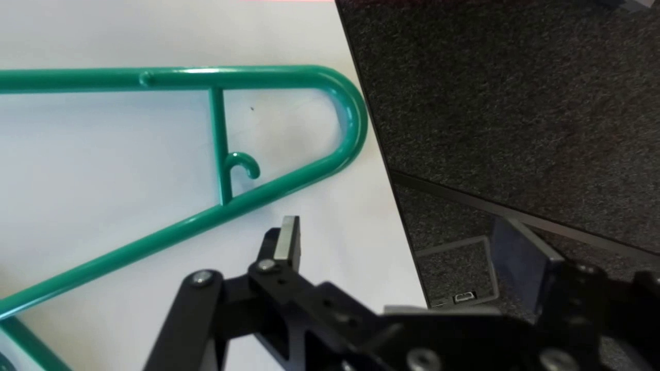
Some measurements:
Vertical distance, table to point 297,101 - 0 cm.
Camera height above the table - 15 cm.
